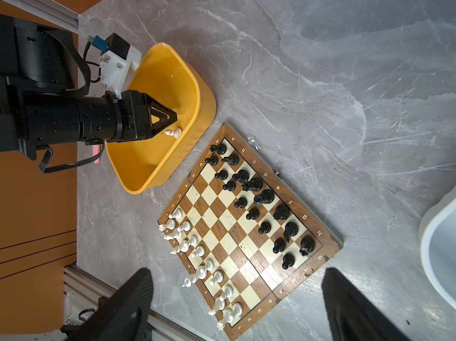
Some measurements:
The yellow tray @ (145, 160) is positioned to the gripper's left.
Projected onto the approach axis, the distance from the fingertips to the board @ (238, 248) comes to 17.6 centimeters.
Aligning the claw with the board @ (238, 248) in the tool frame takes 0.5 centimeters to the right and 18.1 centimeters down.
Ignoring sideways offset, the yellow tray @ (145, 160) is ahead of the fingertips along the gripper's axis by 34.9 centimeters.
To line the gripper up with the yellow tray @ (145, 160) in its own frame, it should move 19.6 centimeters to the left and 12.1 centimeters down.
